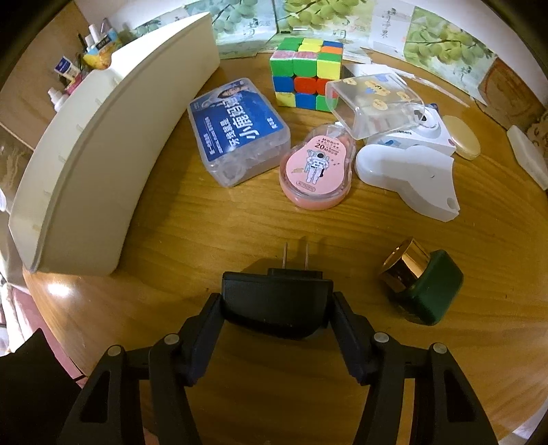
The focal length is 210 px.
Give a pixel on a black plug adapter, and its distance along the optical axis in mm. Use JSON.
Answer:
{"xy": [276, 296], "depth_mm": 102}

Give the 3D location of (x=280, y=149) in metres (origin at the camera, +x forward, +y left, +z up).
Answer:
(0.129, -0.002, 0.061)

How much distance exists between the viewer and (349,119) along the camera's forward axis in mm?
121

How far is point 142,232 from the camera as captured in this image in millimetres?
149

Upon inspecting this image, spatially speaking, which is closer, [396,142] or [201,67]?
[396,142]

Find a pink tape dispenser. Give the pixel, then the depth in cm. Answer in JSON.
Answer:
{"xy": [317, 168], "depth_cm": 12.6}

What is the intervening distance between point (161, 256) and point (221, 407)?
120 millimetres

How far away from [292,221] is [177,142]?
13.6 centimetres

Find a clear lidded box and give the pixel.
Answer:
[373, 103]

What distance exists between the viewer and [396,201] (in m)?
0.134

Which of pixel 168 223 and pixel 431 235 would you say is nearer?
pixel 431 235

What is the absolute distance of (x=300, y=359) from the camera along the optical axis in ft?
0.384

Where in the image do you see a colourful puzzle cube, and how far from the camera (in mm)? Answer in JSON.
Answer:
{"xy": [307, 74], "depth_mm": 123}

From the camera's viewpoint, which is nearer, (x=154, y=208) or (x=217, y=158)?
(x=217, y=158)

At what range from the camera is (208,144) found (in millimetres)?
122

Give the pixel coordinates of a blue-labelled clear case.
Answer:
(236, 130)

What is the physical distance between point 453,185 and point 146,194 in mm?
271

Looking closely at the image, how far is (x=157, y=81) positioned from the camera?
0.389 ft

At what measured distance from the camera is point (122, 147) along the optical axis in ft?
0.380

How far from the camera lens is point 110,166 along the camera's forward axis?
0.110 meters

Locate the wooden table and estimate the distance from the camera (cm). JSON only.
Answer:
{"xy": [171, 240], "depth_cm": 14.4}

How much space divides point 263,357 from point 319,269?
66mm

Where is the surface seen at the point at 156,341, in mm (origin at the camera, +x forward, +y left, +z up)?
(127, 91, -74)
